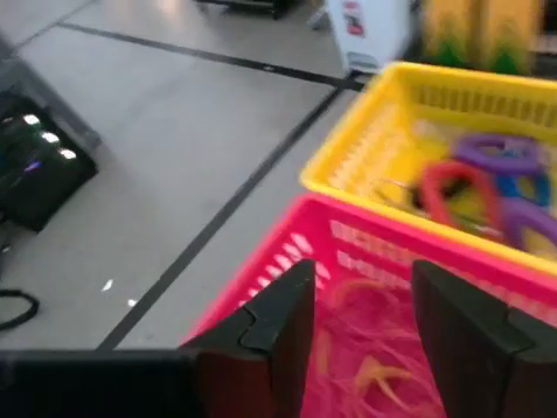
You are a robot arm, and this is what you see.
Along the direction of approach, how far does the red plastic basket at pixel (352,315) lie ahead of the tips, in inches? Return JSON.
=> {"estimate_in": 3.1}
